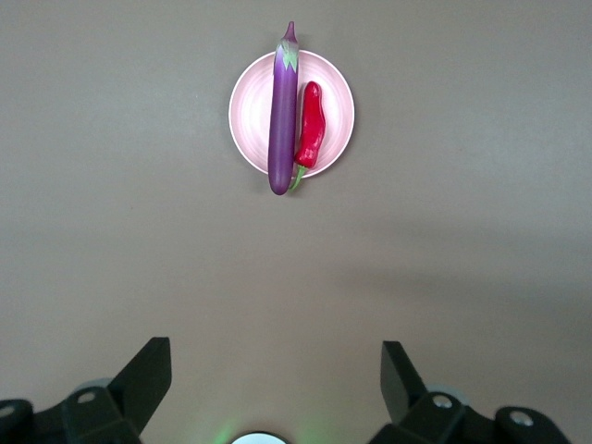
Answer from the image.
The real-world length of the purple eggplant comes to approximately 25.2 cm.
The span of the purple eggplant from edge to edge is 3.7 cm.
